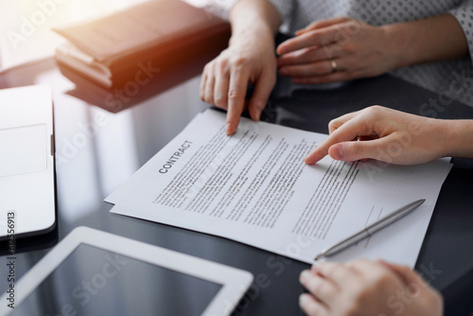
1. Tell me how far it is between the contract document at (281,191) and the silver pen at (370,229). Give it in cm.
9.4
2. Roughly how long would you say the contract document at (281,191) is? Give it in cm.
27.8
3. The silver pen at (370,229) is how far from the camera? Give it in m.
0.626
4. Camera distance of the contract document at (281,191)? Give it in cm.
67.8
